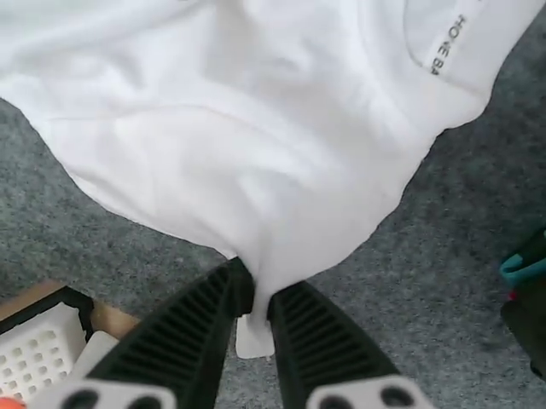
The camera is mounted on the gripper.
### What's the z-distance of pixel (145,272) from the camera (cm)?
18.9 cm

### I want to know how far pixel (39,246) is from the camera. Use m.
0.184 m

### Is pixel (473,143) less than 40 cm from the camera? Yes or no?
Yes

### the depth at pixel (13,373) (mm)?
195 mm

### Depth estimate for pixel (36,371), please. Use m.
0.194 m

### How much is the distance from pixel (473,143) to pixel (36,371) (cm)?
23.4 cm

